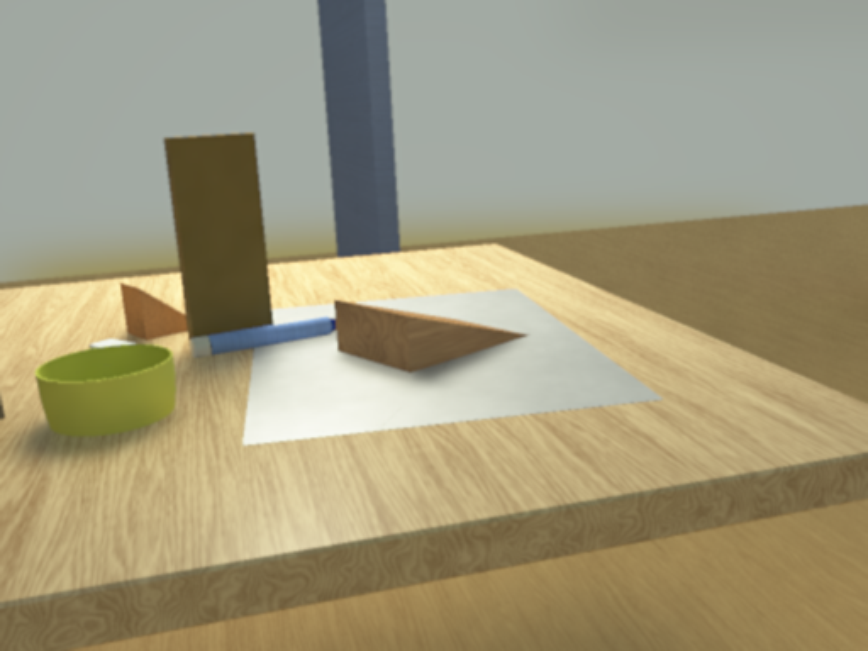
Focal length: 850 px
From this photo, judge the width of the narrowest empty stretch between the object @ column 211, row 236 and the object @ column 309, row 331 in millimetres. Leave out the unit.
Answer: 6
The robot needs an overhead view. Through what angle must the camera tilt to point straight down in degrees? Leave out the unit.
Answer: 75
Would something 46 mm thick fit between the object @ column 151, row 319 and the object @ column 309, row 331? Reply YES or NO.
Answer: YES
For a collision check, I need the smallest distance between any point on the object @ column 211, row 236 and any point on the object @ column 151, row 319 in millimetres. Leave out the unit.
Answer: 57
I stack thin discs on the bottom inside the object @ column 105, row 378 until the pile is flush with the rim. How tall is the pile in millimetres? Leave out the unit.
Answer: 35
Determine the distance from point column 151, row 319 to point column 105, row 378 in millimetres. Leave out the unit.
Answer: 252
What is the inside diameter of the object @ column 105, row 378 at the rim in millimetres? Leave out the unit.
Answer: 87
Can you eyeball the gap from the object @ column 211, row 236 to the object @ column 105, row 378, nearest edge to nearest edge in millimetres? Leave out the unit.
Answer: 104
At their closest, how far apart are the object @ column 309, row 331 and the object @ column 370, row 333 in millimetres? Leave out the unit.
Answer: 43
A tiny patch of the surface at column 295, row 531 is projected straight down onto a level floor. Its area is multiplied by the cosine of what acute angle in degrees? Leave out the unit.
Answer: 0
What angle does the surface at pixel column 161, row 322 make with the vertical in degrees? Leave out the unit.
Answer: 0
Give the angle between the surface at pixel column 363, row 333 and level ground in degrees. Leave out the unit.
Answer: 90
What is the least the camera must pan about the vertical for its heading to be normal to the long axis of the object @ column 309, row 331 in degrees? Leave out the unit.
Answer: 28
